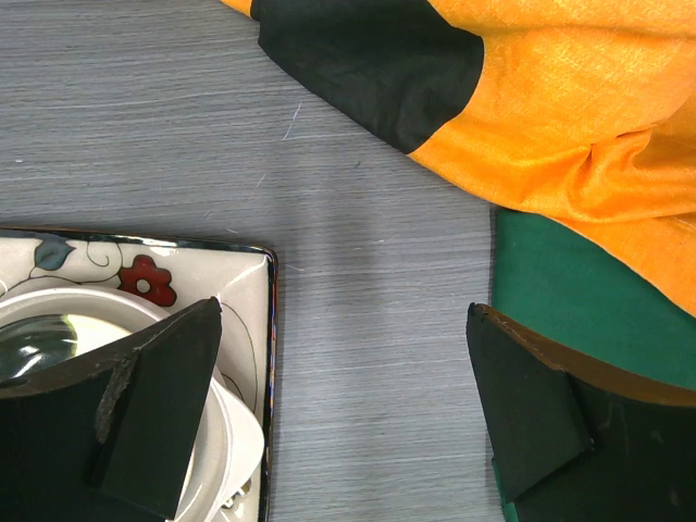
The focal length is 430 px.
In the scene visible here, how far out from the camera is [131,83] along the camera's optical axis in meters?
0.271

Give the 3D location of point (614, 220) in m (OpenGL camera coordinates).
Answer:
(0.158, 0.024, -0.251)

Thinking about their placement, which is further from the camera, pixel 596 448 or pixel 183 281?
pixel 183 281

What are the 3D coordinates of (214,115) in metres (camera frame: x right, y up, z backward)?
(-0.087, 0.093, -0.274)

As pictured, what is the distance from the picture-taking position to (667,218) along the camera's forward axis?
254 mm

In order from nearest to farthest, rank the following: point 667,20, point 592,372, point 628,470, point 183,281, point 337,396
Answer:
point 628,470 < point 592,372 < point 667,20 < point 183,281 < point 337,396

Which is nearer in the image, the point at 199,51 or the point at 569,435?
the point at 569,435

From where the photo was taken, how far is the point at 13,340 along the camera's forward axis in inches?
9.49

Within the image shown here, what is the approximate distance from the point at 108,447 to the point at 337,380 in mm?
214

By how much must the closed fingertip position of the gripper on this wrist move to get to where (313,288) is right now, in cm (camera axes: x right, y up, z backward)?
(-2.1, -0.1, -13.4)

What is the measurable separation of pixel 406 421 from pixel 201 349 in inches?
7.83

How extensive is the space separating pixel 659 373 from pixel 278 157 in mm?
284

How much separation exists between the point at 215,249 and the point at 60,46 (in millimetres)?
165

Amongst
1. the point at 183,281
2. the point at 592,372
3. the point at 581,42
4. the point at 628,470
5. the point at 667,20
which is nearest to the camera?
the point at 628,470

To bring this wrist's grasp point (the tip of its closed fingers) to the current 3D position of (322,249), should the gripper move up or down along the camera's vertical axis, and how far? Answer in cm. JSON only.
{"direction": "up", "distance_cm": 2.5}

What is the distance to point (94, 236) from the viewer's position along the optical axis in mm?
257

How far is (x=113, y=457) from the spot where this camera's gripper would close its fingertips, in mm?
82

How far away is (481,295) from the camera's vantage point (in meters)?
0.287

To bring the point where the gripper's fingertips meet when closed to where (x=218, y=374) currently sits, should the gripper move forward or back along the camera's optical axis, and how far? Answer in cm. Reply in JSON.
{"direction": "forward", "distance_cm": 10.2}

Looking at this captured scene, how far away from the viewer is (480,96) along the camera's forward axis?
8.92 inches

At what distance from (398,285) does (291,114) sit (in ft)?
0.432

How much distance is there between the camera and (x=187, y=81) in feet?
0.892

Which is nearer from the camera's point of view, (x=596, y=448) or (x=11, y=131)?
(x=596, y=448)

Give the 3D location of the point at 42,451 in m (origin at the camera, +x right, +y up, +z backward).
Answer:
(-0.047, -0.029, -0.064)

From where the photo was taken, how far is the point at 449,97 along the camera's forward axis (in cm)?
23.3

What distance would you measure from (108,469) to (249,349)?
187mm

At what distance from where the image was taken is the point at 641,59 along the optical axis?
0.619ft
